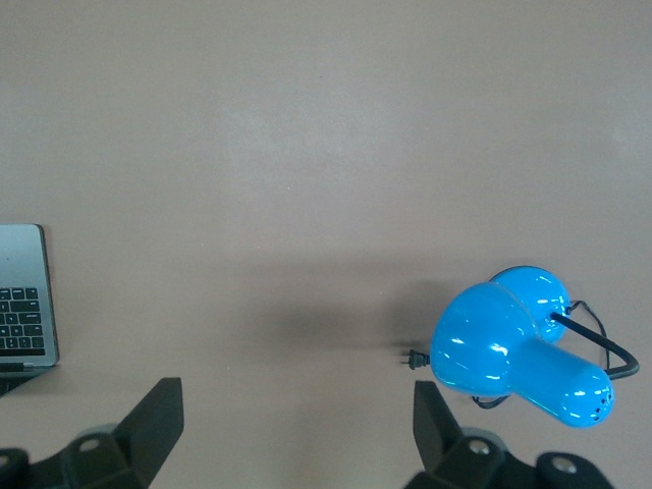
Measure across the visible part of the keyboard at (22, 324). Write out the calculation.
Physical size ≈ 10.4 cm
Edges: (22, 287), (22, 356)
Size in pixels = 356 − 287 = 69 px
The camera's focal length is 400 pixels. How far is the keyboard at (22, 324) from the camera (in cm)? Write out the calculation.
Distance from the camera = focal length × physical size ÷ size in pixels = 400 × 10.4 ÷ 69 = 60.3 cm
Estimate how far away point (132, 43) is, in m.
0.529
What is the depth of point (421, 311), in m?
0.589
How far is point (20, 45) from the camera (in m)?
0.528
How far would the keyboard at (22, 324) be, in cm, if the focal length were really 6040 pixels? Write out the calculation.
Distance from the camera = focal length × physical size ÷ size in pixels = 6040 × 10.4 ÷ 69 = 910.4 cm
